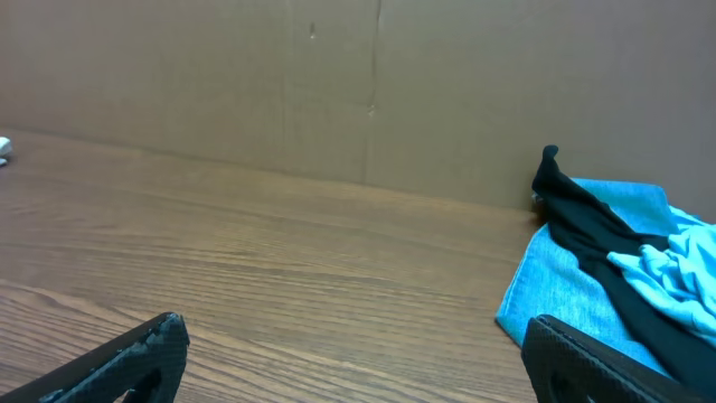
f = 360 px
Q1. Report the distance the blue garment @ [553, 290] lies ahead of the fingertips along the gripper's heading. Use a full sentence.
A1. Moving straight along its axis, the tool tip reaches the level of the blue garment @ [553, 290] after 253 millimetres.

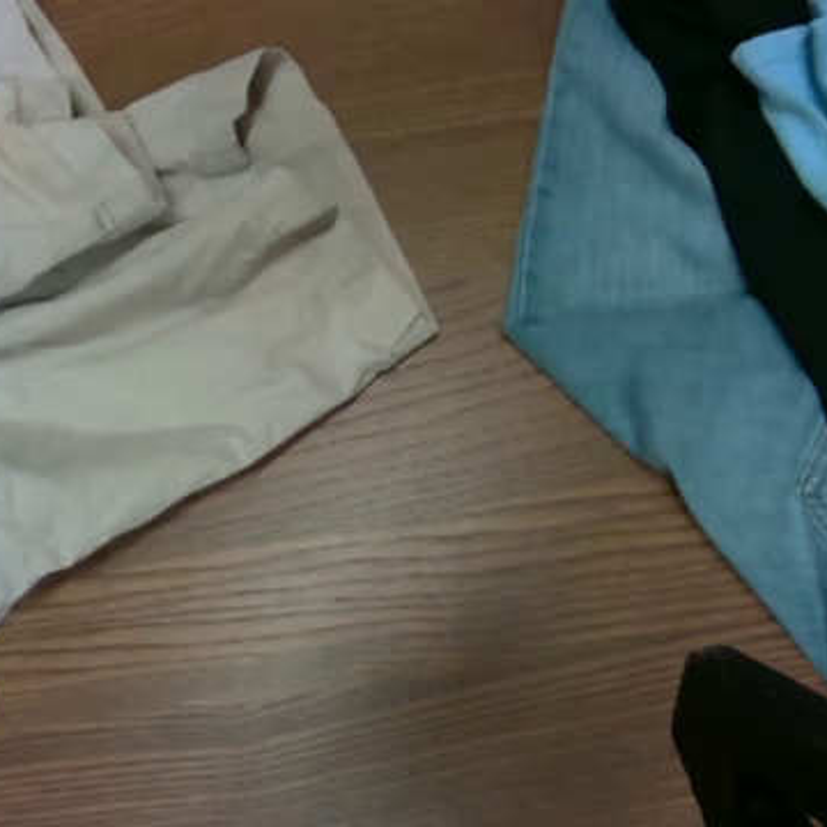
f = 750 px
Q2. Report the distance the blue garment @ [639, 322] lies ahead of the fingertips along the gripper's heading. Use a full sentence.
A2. Moving straight along its axis, the tool tip reaches the level of the blue garment @ [639, 322] after 283 millimetres.

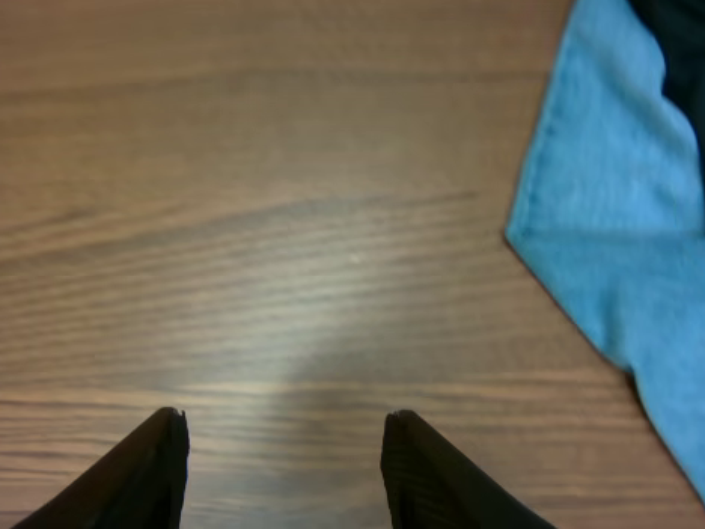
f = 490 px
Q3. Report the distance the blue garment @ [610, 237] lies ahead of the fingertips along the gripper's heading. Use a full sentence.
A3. Moving straight along its axis, the tool tip reaches the level of the blue garment @ [610, 237] after 212 millimetres.

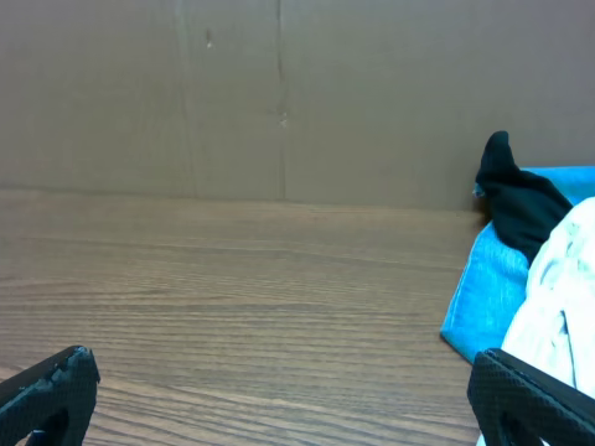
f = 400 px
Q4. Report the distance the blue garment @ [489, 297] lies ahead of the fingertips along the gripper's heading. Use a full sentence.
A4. Moving straight along its axis, the tool tip reaches the level of the blue garment @ [489, 297] after 262 millimetres.

